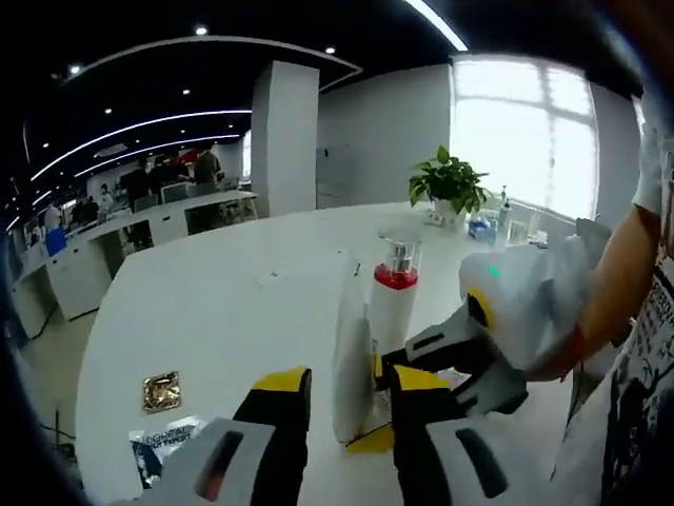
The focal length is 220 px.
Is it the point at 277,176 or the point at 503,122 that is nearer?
the point at 503,122

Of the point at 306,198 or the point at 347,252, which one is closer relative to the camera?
the point at 347,252

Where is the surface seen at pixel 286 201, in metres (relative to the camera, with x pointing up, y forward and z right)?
(0.732, 2.415, -0.688)

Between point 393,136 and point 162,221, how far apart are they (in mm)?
2672

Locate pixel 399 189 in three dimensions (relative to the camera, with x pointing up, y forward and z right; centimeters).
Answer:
(91.6, 250.3, 63.2)

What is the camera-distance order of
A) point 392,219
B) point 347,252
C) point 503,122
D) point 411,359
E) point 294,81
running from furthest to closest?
point 294,81 > point 503,122 > point 392,219 > point 347,252 > point 411,359

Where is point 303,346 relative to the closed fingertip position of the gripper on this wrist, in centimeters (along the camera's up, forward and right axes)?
(-6.0, 16.2, -5.6)

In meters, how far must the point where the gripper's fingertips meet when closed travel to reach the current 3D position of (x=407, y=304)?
0.114

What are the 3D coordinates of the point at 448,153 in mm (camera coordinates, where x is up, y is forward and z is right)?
(549, 907, 495)

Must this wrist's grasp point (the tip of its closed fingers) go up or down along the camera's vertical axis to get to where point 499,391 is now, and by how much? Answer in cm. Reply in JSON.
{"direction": "down", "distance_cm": 2.8}

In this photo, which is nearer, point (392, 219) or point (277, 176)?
point (392, 219)

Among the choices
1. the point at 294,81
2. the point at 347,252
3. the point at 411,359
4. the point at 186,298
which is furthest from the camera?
the point at 294,81

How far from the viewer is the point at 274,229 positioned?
798 mm

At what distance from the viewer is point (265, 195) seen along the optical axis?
7.470ft

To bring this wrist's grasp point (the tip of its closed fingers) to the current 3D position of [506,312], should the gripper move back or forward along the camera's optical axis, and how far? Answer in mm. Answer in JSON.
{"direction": "back", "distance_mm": 39}

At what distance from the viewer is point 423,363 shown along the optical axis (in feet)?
0.517

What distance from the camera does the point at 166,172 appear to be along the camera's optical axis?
7.049 feet

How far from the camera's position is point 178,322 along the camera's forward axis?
0.298 meters

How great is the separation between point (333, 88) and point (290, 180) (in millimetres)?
1888

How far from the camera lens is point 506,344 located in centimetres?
8.8

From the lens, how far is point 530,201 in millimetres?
1523

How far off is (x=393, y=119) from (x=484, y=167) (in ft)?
4.068

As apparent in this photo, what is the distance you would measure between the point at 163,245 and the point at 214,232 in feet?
0.752

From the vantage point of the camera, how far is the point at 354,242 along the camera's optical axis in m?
0.677

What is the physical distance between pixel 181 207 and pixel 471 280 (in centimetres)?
238.8

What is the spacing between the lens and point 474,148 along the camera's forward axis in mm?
1767

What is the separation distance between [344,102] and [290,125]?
45.42 inches
